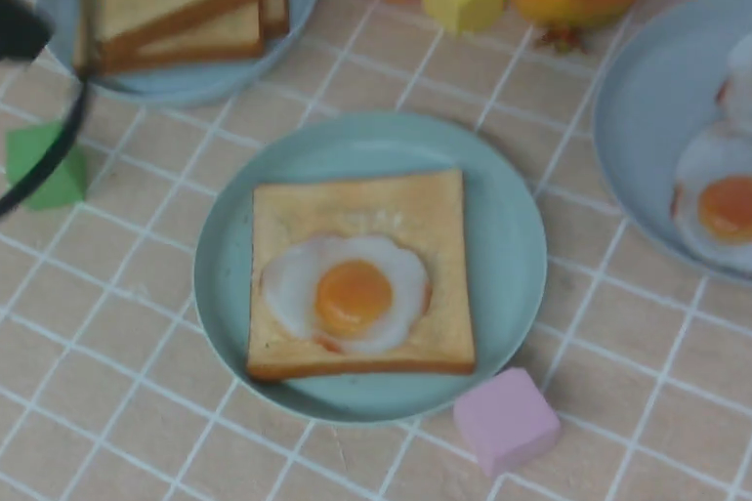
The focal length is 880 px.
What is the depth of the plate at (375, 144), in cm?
46.5
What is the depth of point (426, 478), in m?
0.44
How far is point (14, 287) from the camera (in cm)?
52.1
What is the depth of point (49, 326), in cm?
50.7
